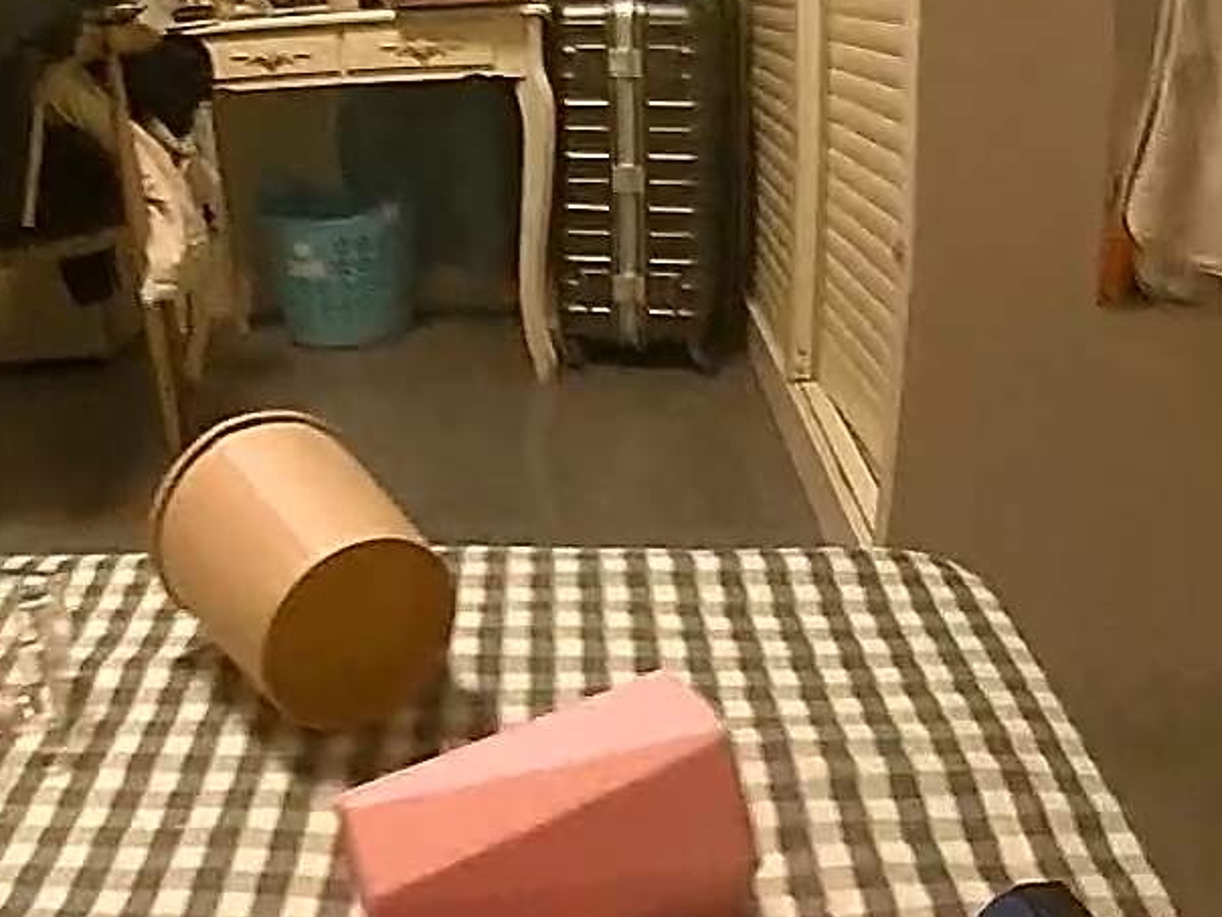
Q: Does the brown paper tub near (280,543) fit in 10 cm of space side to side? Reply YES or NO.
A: YES
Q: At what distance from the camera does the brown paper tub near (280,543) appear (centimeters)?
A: About 39.3 cm.
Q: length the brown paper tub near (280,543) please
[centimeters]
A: It's about 11.7 cm long.
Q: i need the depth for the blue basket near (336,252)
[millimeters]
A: I'd estimate 2481 mm.
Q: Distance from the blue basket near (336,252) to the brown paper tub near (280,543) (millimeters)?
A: Around 2167 mm.
